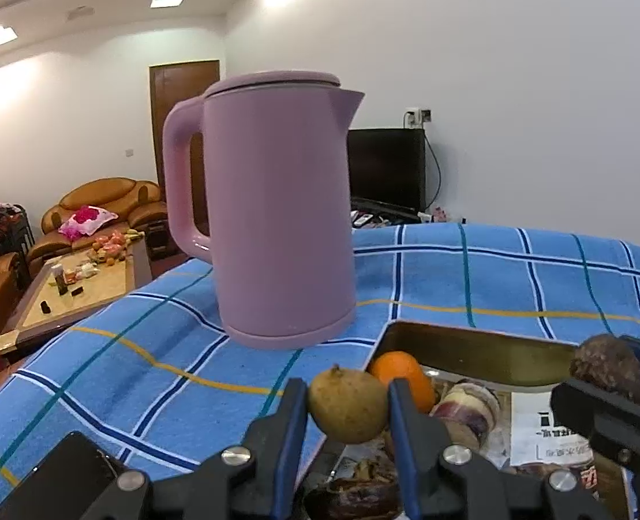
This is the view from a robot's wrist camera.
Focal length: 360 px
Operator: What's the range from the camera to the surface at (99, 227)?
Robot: 2.869 metres
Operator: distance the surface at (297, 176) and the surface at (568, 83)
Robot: 1.490 metres
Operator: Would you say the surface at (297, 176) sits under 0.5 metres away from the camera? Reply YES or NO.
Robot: YES
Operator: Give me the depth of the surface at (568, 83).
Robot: 1.074 metres
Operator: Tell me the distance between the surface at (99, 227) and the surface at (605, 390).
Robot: 3.561 metres
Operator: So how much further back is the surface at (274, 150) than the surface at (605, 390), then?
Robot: 0.173 metres
